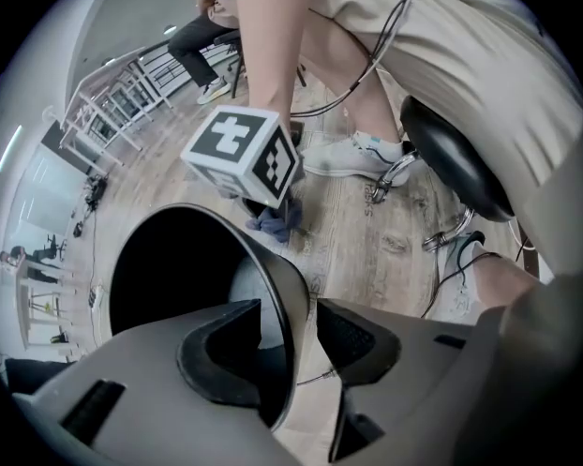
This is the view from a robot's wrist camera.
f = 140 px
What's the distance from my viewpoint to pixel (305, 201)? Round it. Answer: It's roughly 37 cm from the lens.
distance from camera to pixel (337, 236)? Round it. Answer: Pixel (337, 236) sits about 33 cm away.
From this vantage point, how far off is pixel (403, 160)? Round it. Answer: Its depth is about 24 cm.
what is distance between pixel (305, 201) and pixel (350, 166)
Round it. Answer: roughly 15 cm
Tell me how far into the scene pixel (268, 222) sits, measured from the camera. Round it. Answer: 22 cm, roughly.
